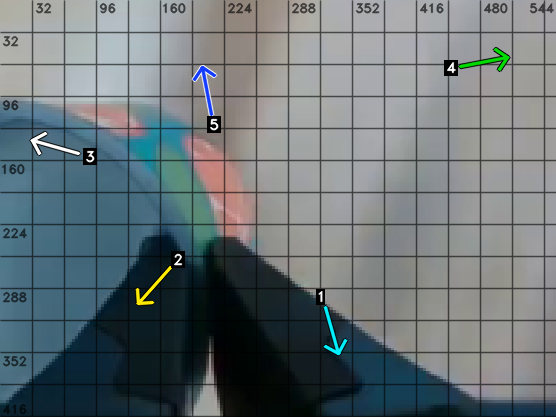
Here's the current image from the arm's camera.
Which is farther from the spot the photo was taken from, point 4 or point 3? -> Point 4
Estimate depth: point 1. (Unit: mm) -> 72 mm
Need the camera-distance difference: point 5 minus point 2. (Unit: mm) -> 123 mm
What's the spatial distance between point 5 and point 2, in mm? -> 134 mm
